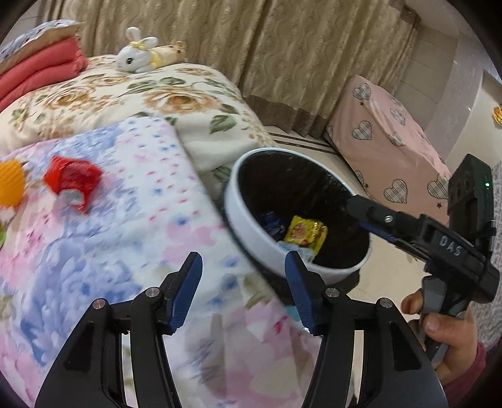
Reading the image from its top edge downward, does the white toy rabbit come after the yellow wrapper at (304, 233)?
Answer: no
Suppose the image is rotated so its right edge becomes the top edge. Would the yellow wrapper be below or above the white toy rabbit?
Answer: above
If the image is rotated 180 degrees, which side of the white toy rabbit does the yellow wrapper end up on: left or right?
Answer: left
Which of the white toy rabbit or the yellow wrapper survives longer if the picture is cropped upward from its bottom?
Answer: the white toy rabbit
